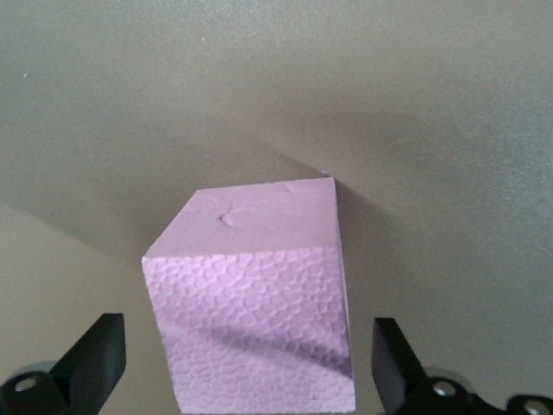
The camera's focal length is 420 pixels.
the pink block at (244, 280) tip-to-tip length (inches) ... 3.3
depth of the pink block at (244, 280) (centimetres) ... 12.5
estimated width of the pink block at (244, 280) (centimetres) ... 6.0
